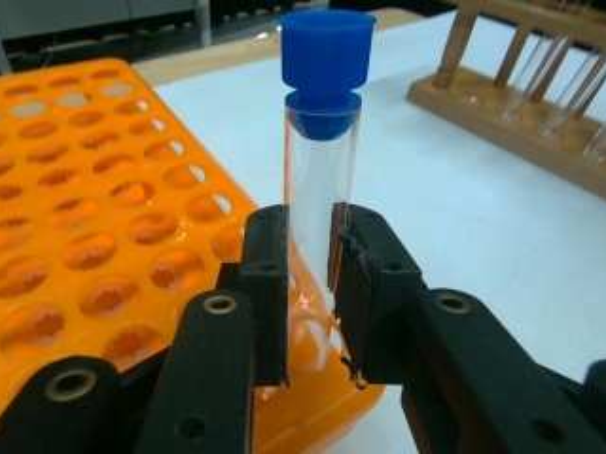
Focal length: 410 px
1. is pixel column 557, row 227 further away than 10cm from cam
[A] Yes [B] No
[A] Yes
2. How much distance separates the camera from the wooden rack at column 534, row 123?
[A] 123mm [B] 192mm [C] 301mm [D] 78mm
[C] 301mm
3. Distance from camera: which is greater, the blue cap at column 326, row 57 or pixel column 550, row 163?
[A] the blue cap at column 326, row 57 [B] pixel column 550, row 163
[B] pixel column 550, row 163
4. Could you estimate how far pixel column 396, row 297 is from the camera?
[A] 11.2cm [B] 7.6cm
[B] 7.6cm
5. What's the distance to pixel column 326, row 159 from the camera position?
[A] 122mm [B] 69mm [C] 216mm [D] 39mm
[B] 69mm
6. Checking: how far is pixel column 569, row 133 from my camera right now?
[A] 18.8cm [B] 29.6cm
[B] 29.6cm
